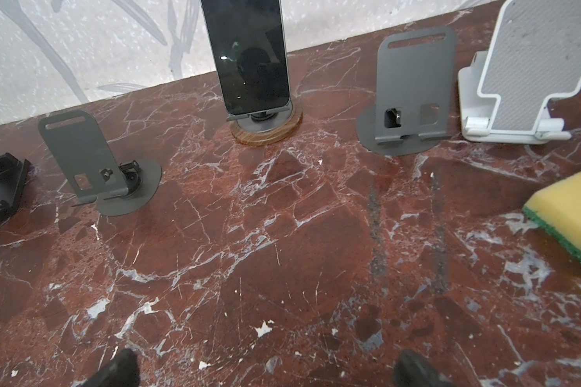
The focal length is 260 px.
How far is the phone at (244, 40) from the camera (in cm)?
24.9
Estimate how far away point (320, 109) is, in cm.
32.8
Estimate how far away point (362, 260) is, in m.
0.212
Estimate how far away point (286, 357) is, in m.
0.186
